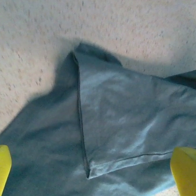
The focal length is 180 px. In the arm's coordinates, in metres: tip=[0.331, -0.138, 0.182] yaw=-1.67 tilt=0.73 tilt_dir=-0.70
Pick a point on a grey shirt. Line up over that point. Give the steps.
Grey shirt: at (140, 116)
Spot straight below the gripper: (34, 126)
Gap right in the picture ≈ 0.133 m
Gap up in the picture ≈ 0.012 m
Picture right, in the arm's axes = (cos(yaw), sin(yaw)) = (cos(-1.67), sin(-1.67)) = (-0.099, -0.995)
Picture up, in the arm's axes = (-sin(yaw), cos(yaw)) = (0.995, -0.099)
Move = gap right · picture right + gap up · picture up = 0.133 · (-0.099, -0.995) + 0.012 · (0.995, -0.099) = (-0.001, -0.134) m
Goal = tip + move = (0.331, -0.138) + (-0.001, -0.134) = (0.330, -0.272) m
Distance to move = √((-0.001)² + (-0.134)²) = 0.134 m
Lined up before moving (within 0.02 m)? 0.134 ≥ 0.02, so no
